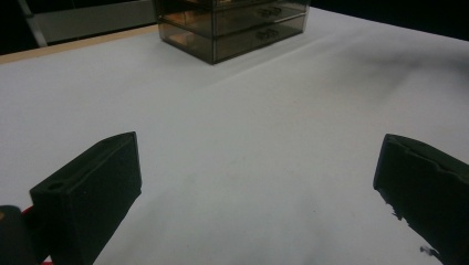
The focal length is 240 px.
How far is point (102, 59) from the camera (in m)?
0.333
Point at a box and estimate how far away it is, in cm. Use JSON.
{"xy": [232, 28], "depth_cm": 32.4}
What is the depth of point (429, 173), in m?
0.067
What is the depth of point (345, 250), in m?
0.142
